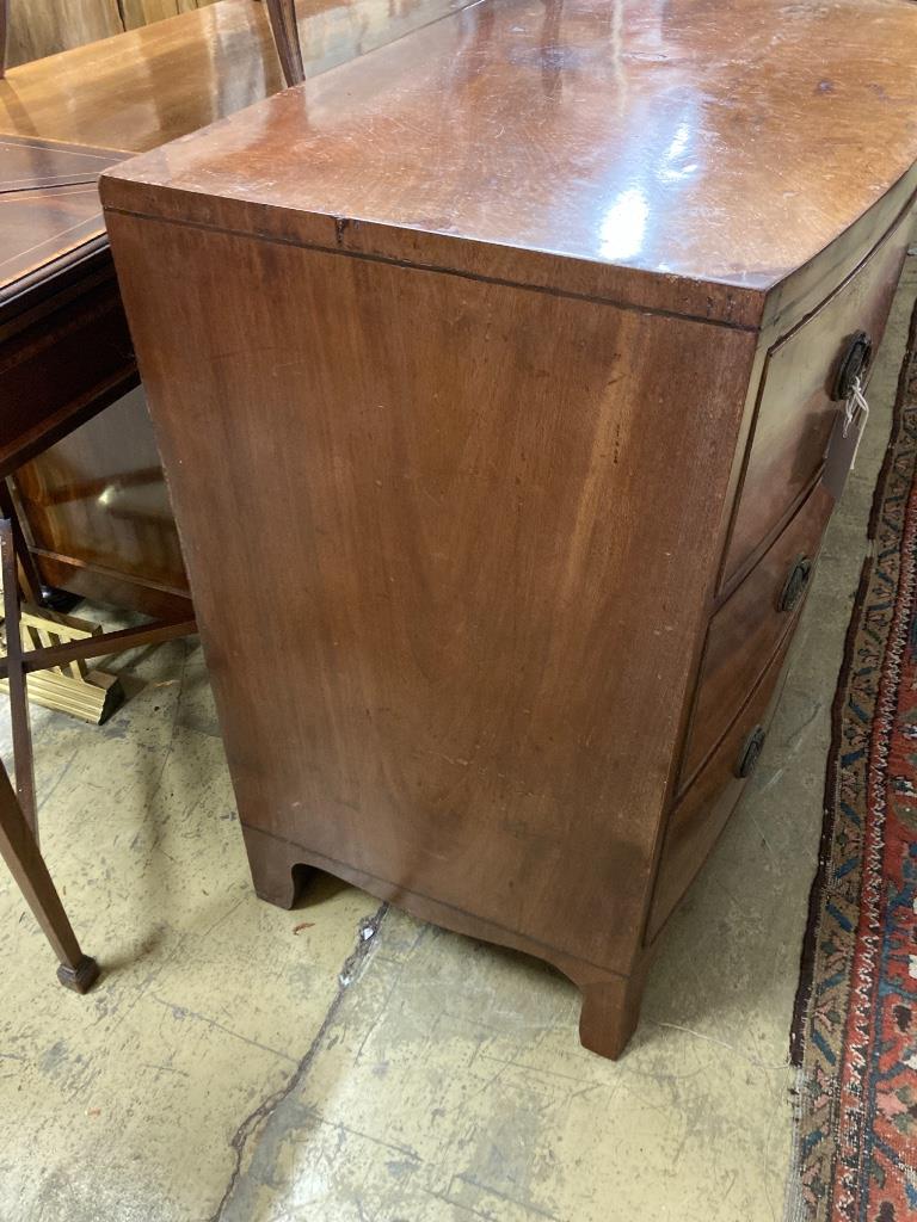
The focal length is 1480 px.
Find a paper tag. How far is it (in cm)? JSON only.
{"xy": [845, 442], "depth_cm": 137.8}
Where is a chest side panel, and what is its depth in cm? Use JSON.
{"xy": [441, 563], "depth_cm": 124.6}
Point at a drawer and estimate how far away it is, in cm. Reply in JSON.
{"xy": [754, 629], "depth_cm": 136.6}
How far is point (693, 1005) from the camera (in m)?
1.584
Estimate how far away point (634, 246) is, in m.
1.057
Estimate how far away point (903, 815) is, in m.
1.803
